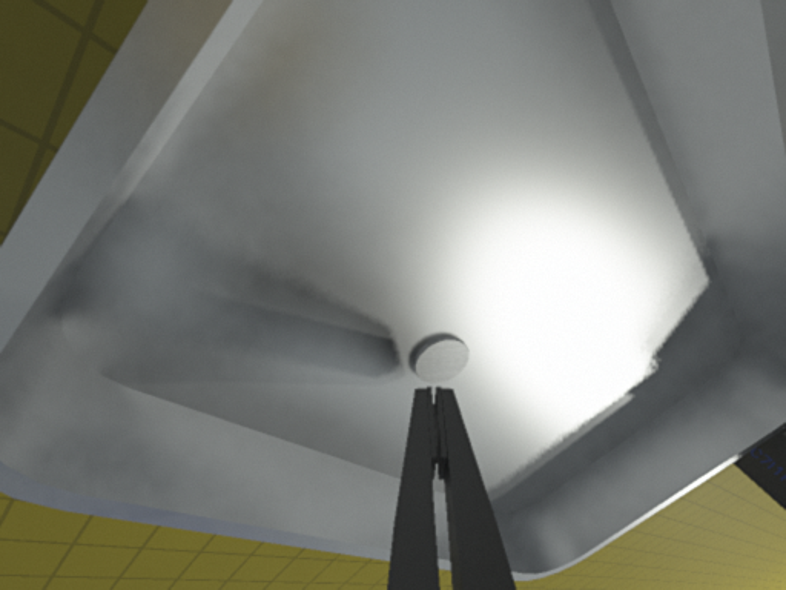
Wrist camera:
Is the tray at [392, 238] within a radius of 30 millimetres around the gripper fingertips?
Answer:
no
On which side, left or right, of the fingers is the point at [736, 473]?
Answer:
right
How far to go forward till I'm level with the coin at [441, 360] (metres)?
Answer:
0.011 metres
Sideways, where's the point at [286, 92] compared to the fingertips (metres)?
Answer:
0.034 metres left
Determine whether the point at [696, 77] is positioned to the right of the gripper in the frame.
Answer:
yes
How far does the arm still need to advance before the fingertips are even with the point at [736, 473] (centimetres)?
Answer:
5.3 centimetres
